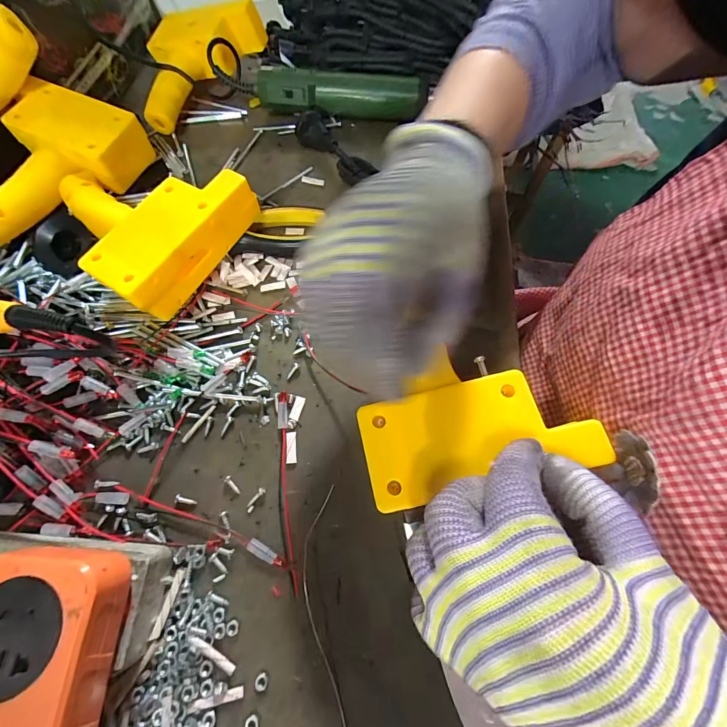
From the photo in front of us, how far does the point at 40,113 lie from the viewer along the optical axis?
28.4cm

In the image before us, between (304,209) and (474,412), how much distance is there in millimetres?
230

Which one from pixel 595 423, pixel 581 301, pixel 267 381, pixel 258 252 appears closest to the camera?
pixel 595 423

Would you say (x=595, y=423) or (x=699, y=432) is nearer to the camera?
(x=699, y=432)

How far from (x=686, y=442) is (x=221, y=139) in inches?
18.38

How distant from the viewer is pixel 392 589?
0.712 feet

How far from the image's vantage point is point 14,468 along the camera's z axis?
0.219 meters

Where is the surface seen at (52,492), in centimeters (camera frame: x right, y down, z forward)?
(-19.9, 8.1, 22.0)

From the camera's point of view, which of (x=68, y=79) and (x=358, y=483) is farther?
(x=68, y=79)

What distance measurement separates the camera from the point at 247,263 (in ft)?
0.990

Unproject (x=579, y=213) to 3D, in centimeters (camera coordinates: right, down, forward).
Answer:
(87.8, -62.0, 143.3)

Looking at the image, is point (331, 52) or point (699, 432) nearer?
point (699, 432)

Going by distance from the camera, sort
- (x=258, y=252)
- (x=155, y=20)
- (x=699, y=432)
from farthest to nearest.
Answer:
(x=155, y=20)
(x=258, y=252)
(x=699, y=432)

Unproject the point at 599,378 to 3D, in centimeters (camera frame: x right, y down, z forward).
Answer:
(13.3, 0.8, 20.5)

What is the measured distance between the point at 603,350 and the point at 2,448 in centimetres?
37.3

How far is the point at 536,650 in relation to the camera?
0.386 feet

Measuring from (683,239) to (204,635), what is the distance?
1.060ft

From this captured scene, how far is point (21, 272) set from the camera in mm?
278

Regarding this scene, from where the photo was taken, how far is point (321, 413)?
25.6 centimetres

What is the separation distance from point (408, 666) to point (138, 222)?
341 millimetres

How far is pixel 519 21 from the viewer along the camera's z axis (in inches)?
8.65

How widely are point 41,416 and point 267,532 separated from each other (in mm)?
173

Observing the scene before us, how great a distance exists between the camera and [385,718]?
0.197m
